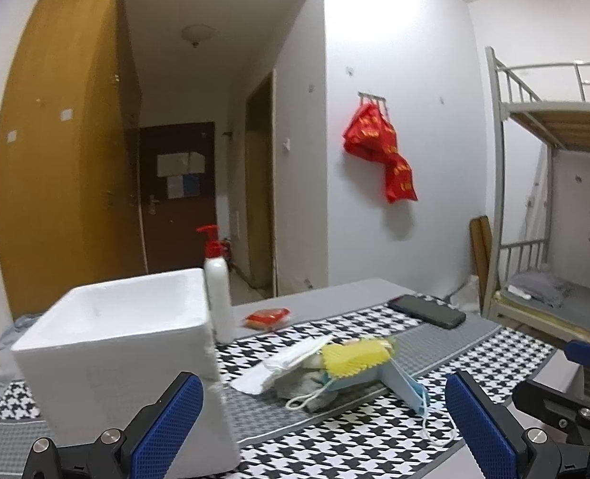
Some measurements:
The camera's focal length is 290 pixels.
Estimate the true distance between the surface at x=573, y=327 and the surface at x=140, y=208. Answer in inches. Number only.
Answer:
170.4
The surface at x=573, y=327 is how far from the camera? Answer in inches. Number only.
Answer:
33.7
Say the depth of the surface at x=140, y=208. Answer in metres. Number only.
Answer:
3.484
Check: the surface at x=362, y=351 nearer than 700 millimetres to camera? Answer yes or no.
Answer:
Yes.
